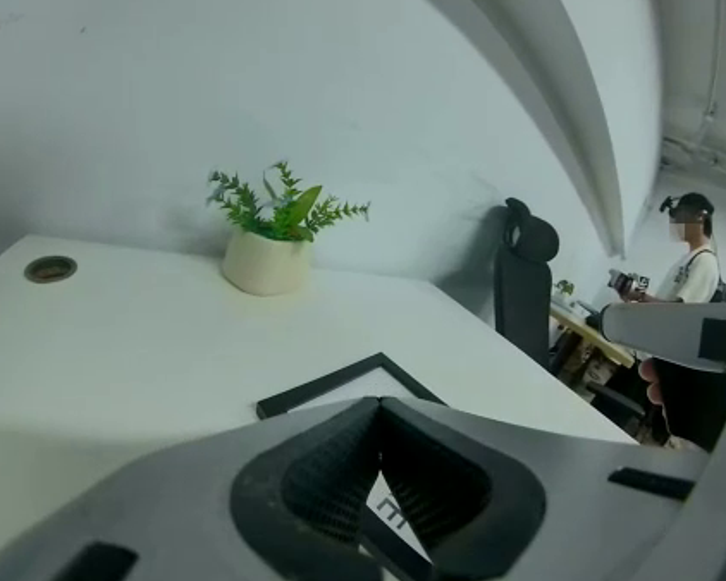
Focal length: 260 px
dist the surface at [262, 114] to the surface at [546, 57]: 77.2 centimeters
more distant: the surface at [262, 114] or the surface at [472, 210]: the surface at [472, 210]
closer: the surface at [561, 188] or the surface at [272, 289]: the surface at [272, 289]
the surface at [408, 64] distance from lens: 37.9 centimeters
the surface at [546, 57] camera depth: 45.6 centimeters
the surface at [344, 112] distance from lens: 38.1 centimeters
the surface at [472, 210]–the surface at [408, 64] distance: 41.9 centimeters
